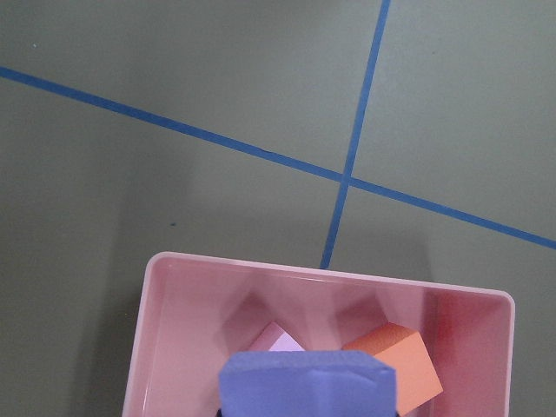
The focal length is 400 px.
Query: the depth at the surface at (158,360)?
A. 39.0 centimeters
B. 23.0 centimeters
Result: A. 39.0 centimeters
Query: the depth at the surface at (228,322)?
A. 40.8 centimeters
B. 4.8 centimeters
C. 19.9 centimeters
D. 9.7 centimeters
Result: A. 40.8 centimeters
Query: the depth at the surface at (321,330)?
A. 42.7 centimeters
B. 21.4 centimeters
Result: A. 42.7 centimeters
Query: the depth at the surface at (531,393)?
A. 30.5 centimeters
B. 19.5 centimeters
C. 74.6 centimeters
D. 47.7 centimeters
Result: D. 47.7 centimeters
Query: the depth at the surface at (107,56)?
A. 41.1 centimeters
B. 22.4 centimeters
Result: A. 41.1 centimeters
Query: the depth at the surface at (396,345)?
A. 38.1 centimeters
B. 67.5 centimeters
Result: A. 38.1 centimeters
